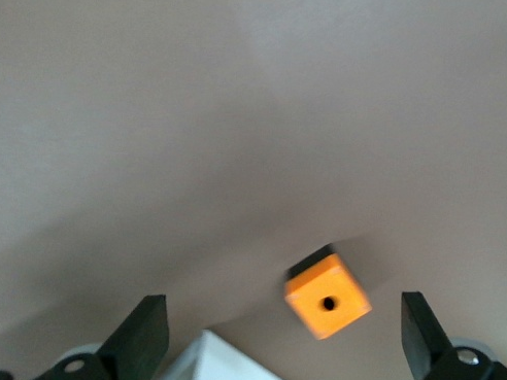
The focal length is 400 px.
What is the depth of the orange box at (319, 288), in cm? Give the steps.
True size ~ 9.6 cm
Edge pixels: (302, 262), (345, 326)
Size in the image = sqrt((345 - 302)**2 + (326 - 262)**2) = 77 px
Distance from the camera = focal length * true size / size in the image = 400 * 9.6 / 77 = 49.9 cm
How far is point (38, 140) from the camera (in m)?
0.475
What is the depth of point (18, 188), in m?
0.487
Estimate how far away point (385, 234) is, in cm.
54.3
